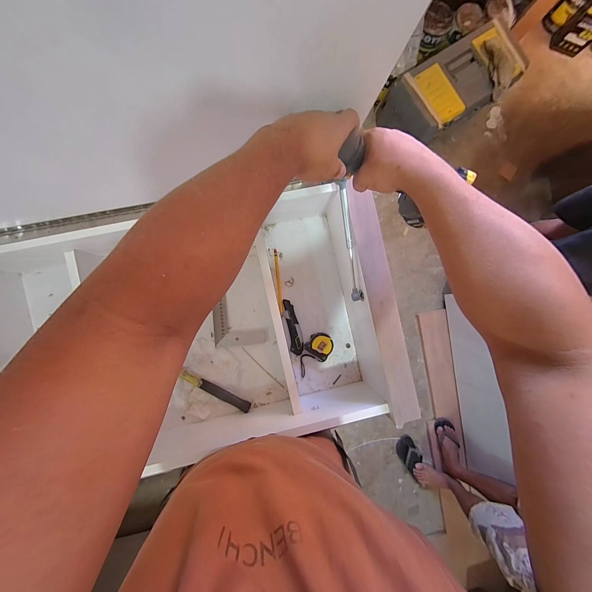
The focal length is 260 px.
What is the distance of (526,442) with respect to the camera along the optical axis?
0.202 metres

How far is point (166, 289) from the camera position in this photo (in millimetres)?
166

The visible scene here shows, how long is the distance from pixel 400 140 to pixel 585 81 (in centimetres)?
208.8

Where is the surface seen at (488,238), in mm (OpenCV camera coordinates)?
(190, -57, 255)

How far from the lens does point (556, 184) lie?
1.405 metres

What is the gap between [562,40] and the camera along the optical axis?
1.432 meters

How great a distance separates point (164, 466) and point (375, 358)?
0.552m

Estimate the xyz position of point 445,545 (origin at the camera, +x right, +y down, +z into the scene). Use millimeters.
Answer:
(781, 1303, 1347)

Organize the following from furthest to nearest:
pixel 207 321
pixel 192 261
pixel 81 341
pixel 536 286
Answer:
1. pixel 207 321
2. pixel 536 286
3. pixel 192 261
4. pixel 81 341

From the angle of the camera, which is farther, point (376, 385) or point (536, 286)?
point (376, 385)

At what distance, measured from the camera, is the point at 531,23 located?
119.2 centimetres

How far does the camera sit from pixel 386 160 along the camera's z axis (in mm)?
326

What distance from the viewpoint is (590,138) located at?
4.415ft

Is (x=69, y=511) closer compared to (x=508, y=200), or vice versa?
(x=69, y=511)

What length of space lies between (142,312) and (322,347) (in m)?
0.579

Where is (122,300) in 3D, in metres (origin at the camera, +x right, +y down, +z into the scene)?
(-0.100, 0.003, 0.149)

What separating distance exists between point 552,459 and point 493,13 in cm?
189.4

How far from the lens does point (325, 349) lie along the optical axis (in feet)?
2.284

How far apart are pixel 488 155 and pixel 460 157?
182 millimetres

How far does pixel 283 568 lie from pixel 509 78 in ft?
5.671

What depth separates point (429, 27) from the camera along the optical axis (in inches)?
46.63

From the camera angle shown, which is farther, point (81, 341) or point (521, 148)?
point (521, 148)

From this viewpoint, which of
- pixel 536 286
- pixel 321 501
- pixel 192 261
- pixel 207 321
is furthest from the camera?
pixel 207 321
